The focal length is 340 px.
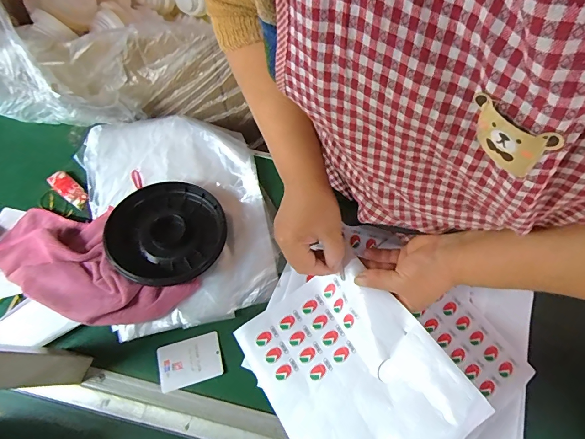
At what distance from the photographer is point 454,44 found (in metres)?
0.171

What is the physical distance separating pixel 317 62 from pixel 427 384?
31.0cm

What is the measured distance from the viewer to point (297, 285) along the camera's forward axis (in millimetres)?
440

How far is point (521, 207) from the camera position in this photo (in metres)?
0.204

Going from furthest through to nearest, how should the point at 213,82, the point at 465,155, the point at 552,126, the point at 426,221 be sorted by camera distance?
the point at 213,82, the point at 426,221, the point at 465,155, the point at 552,126

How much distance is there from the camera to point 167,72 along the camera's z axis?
21.63 inches

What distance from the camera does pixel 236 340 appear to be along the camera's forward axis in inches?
16.51

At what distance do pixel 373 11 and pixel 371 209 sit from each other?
191 mm

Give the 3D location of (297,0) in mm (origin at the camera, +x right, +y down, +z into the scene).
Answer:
(4, -127, 200)

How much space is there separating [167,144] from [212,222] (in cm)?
15.1

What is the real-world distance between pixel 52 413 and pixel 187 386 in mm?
146

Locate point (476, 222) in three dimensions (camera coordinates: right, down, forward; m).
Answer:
(0.157, 0.002, 0.280)

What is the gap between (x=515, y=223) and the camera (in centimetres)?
22.6

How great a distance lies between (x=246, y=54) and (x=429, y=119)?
222 mm

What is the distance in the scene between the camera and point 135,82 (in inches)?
21.76

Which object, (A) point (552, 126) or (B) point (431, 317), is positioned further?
(B) point (431, 317)

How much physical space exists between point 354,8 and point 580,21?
105 millimetres

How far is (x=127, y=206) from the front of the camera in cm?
46.5

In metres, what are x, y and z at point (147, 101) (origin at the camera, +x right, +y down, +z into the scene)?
(-0.238, -0.196, 0.590)

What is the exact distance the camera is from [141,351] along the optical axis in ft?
1.377

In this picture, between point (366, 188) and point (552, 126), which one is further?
point (366, 188)

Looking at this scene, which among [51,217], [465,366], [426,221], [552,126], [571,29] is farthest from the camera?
[51,217]
